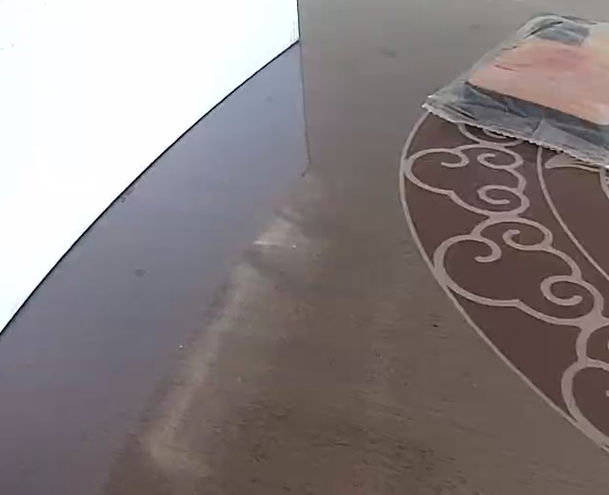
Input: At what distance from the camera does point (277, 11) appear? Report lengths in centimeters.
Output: 33.3 centimeters
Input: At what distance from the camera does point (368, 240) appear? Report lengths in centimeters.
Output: 19.5 centimeters
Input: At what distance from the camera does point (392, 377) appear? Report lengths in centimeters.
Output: 14.9 centimeters
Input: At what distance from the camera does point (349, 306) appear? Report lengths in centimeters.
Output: 17.1 centimeters
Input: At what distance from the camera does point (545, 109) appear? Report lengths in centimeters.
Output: 24.5 centimeters
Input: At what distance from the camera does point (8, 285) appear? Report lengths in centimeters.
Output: 18.5 centimeters
